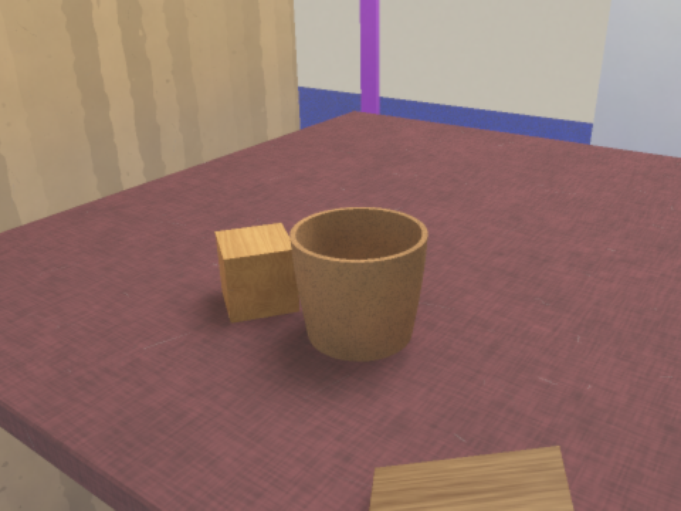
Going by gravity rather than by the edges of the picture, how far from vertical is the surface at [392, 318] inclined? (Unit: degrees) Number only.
7

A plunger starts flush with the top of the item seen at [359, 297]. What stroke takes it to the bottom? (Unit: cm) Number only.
8.7

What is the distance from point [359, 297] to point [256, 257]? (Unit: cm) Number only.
11.3

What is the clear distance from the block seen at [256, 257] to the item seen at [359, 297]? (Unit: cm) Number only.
1.1

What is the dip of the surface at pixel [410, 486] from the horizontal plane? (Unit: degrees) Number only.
15

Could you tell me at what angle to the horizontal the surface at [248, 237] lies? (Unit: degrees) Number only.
0

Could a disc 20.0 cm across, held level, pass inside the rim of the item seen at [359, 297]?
no

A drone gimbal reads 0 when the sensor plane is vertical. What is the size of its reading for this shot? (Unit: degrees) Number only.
26

